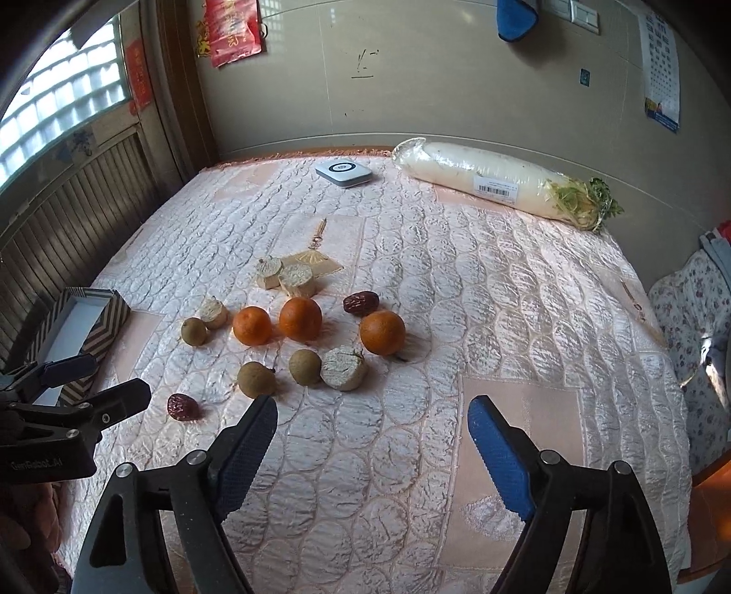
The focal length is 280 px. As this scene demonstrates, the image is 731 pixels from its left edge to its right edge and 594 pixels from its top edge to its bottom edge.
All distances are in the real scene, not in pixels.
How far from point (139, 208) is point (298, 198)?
1.647 feet

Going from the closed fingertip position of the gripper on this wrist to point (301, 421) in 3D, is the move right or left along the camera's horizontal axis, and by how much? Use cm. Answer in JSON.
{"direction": "left", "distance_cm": 4.6}

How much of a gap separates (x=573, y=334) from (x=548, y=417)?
90 mm

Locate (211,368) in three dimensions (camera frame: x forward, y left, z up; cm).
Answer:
(20.9, 13.1, -3.7)

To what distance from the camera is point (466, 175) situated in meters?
0.319

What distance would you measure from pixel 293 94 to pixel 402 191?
1.638 ft

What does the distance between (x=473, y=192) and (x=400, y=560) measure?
1.339ft

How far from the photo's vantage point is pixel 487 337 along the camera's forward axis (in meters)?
0.213

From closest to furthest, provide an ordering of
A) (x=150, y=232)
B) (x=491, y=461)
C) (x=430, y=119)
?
(x=491, y=461) < (x=150, y=232) < (x=430, y=119)

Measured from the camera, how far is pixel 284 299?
252 millimetres

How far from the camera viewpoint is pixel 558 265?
0.255 metres

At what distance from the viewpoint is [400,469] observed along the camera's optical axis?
15.7 cm

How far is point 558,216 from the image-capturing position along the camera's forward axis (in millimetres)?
296

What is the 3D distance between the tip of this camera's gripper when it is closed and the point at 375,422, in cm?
5.7

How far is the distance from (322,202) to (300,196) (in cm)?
4.7

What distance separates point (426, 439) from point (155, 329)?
0.923 ft

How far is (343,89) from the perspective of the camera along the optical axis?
1.695 feet

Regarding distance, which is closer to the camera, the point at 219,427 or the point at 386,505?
the point at 386,505

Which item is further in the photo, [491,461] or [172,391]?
[172,391]

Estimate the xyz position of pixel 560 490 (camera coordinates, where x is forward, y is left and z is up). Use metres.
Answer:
(0.054, -0.053, -0.046)

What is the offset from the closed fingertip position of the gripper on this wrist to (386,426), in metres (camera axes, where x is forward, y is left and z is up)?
(0.047, -0.012, -0.031)

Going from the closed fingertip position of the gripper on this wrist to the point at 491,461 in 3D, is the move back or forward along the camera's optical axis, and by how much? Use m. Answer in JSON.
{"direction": "back", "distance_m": 0.043}

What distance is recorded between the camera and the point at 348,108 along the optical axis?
55.9cm

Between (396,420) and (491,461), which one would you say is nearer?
(491,461)

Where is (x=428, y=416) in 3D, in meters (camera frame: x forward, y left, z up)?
(0.177, -0.041, -0.061)

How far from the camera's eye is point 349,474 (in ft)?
0.513

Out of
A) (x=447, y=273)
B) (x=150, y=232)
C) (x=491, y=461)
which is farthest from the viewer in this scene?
(x=150, y=232)
